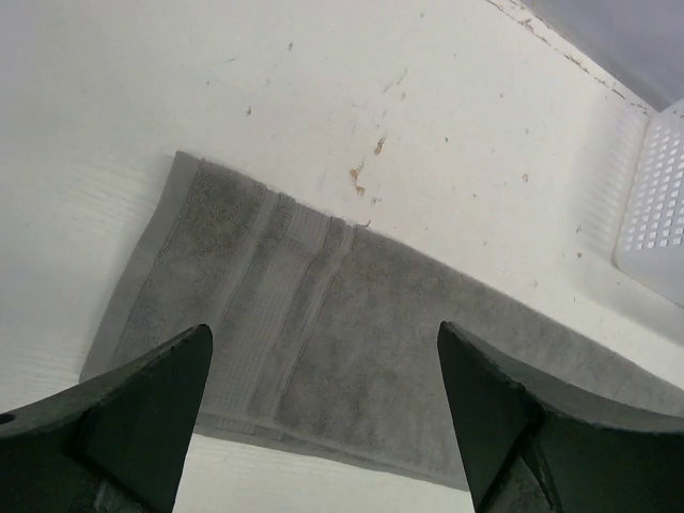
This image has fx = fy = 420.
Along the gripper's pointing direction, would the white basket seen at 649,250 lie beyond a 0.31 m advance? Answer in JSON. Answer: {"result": false}
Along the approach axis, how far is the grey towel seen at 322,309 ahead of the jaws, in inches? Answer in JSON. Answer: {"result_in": 4.2}
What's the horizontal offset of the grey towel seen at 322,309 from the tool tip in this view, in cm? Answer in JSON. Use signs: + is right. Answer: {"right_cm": -1.2}
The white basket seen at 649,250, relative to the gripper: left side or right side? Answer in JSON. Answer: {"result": "right"}
